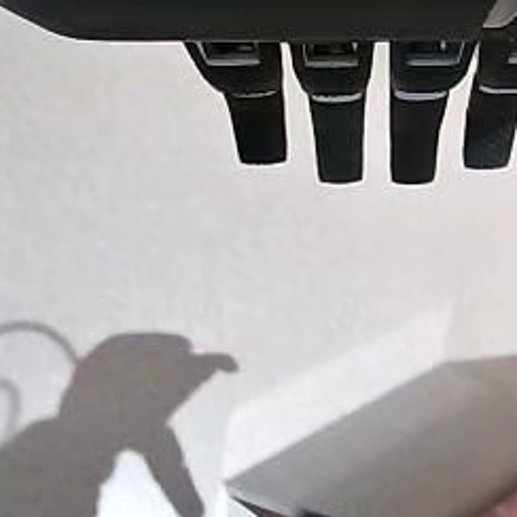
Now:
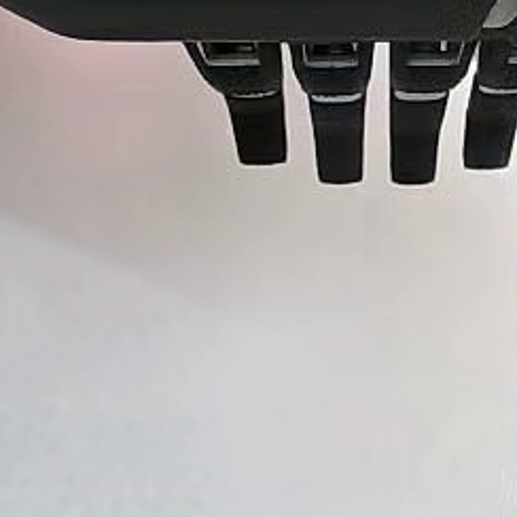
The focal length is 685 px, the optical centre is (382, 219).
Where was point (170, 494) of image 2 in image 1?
[326, 235]
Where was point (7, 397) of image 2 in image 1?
[178, 129]
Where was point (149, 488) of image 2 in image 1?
[307, 227]
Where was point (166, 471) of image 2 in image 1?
[323, 214]
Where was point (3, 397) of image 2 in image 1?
[175, 129]
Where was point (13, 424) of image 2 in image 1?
[185, 155]
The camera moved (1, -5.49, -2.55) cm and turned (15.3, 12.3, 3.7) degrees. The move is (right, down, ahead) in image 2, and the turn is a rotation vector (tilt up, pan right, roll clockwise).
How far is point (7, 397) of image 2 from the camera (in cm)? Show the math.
Same point in image 1: (178, 129)
Lens distortion: small
Without the rotation = (178, 129) rotated by (-15.3, -12.3, -3.7) degrees = (2, 334)
Shift in y = 334 - 397 = -63 px
Pixels from centre = 334 - 219 = 115 px
Depth = (focal length * move down - pixels from centre * move ahead) / shift = (685 * (-5.49) - 115 * (-2.55)) / (-63) = (-3760.65 - (-293.25)) / (-63) = -3467.4 / (-63) = 55.0 cm
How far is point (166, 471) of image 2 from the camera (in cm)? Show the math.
Same point in image 1: (323, 214)
Lens distortion: small
Without the rotation = (323, 214) rotated by (-15.3, -12.3, -3.7) degrees = (170, 415)
Shift in y = 415 - 471 = -56 px
Pixels from centre = 415 - 219 = 196 px
Depth = (focal length * move down - pixels from centre * move ahead) / shift = (685 * (-5.49) - 196 * (-2.55)) / (-56) = (-3760.65 - (-499.8)) / (-56) = -3260.85 / (-56) = 58.2 cm
